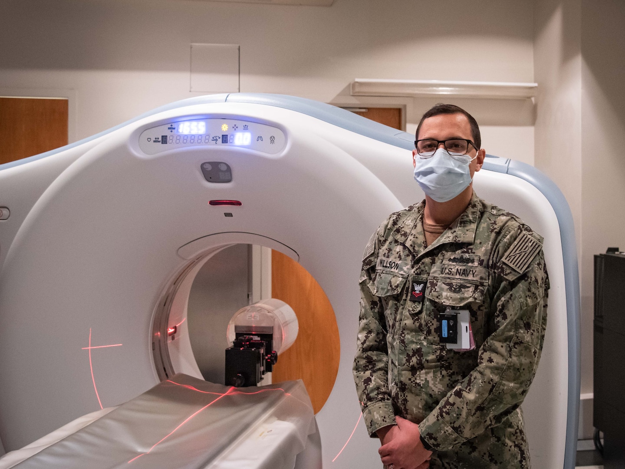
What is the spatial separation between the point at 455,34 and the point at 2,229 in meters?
2.52

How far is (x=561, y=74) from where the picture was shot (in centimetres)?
271

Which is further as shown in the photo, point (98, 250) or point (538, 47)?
point (538, 47)

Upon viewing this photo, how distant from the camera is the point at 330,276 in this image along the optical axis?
1443 mm

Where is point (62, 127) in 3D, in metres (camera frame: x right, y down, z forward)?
(-1.38, -0.59, 2.77)

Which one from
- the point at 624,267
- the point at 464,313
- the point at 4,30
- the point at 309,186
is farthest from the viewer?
the point at 4,30

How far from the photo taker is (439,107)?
40.3 inches

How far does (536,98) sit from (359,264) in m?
2.17

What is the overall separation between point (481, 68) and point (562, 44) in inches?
17.2

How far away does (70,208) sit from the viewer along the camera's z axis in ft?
5.10

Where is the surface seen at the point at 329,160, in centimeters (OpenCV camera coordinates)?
(5, -20, 135)

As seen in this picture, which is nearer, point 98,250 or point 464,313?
point 464,313

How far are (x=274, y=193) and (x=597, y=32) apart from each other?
2181mm

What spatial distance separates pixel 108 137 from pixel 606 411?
243 centimetres

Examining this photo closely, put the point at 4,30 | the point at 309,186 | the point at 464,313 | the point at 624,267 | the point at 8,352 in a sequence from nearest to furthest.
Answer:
the point at 464,313
the point at 309,186
the point at 8,352
the point at 624,267
the point at 4,30

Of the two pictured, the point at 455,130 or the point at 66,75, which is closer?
the point at 455,130

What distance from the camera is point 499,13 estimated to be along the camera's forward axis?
294 cm

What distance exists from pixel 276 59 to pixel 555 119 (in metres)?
1.59

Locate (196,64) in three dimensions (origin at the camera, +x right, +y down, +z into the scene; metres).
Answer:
(-0.65, -0.95, 2.82)

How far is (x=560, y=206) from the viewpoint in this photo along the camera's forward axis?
130cm

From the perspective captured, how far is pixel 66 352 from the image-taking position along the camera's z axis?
1.61 meters

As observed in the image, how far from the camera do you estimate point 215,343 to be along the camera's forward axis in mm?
2664

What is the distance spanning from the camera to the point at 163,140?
4.79 feet
